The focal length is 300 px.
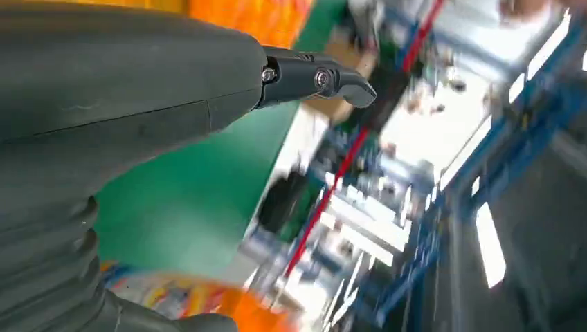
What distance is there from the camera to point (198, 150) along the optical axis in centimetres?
56.8

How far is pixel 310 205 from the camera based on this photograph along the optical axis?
324.5cm
